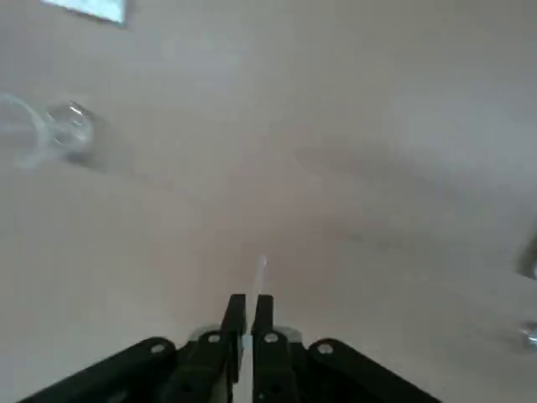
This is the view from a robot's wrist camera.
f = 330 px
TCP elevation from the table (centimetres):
30
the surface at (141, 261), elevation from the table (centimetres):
0
